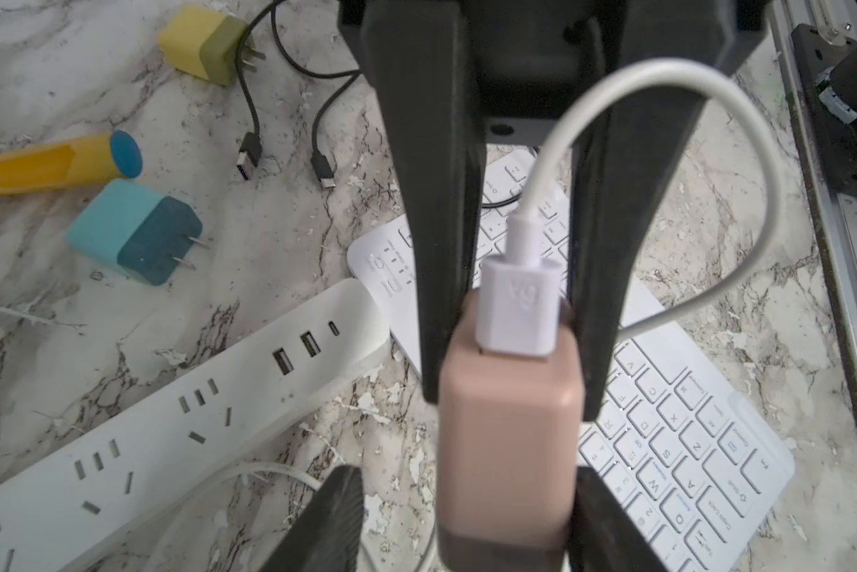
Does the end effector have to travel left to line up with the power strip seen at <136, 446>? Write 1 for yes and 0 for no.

1

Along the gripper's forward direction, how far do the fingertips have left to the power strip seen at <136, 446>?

In the gripper's forward direction, the gap from the tips to the power strip seen at <136, 446> measures 0.063 m.

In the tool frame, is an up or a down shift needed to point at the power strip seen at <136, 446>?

To aim directly at the power strip seen at <136, 446>, the end effector must shift, in its own frame, down.

